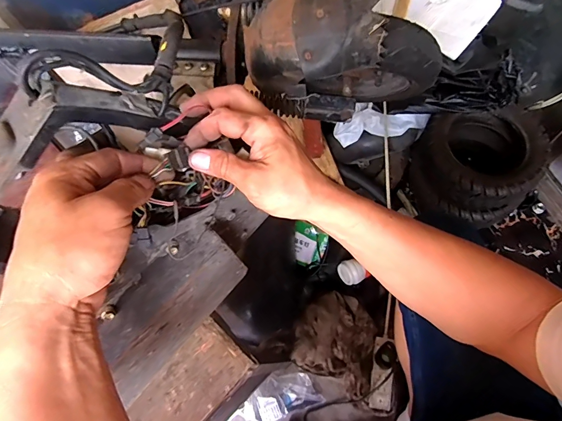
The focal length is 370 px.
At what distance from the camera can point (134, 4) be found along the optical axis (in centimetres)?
64.9

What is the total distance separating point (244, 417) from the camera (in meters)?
0.79

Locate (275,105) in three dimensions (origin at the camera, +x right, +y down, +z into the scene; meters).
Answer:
(-0.006, -0.152, 0.533)

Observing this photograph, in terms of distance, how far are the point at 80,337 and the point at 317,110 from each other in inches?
15.98

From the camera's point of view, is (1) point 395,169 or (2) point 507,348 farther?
(1) point 395,169

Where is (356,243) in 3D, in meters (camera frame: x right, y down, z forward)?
(0.074, 0.032, 0.351)

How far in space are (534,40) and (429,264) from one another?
0.88 m

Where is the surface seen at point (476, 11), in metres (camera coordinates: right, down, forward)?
(0.399, -0.406, 0.709)

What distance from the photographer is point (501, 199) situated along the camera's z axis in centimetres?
69.9

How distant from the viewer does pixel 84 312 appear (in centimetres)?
25.4

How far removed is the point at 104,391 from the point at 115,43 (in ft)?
1.46

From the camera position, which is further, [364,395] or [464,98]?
[364,395]

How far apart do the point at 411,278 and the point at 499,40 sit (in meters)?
0.63

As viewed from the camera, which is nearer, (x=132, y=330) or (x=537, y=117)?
(x=132, y=330)

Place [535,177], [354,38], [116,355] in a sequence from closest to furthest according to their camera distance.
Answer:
1. [116,355]
2. [354,38]
3. [535,177]

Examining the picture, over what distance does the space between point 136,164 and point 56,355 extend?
15.1 cm

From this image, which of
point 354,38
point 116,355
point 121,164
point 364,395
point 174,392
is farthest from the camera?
point 364,395

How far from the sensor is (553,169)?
863mm

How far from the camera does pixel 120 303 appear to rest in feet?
1.16

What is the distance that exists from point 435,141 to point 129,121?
24.20 inches

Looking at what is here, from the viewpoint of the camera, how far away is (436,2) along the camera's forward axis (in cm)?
76.8

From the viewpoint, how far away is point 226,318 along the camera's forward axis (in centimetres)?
69.5

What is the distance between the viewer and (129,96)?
336mm
